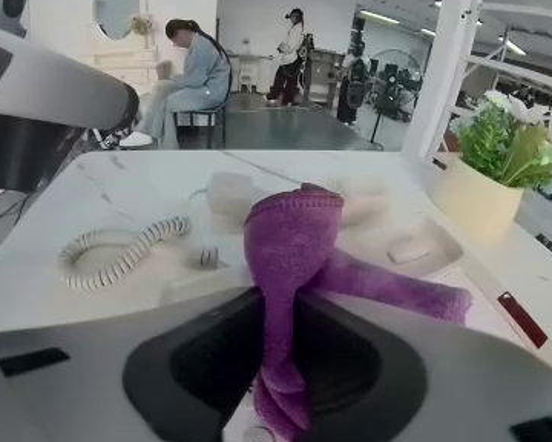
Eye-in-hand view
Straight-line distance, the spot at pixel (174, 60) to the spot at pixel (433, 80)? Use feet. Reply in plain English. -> Around 7.5 feet, point to point.
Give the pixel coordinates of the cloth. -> (295, 260)
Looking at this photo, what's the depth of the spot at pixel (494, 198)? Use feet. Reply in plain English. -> About 0.8 feet from the camera.
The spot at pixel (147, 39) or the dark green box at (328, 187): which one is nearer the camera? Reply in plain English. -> This photo doesn't show any dark green box.
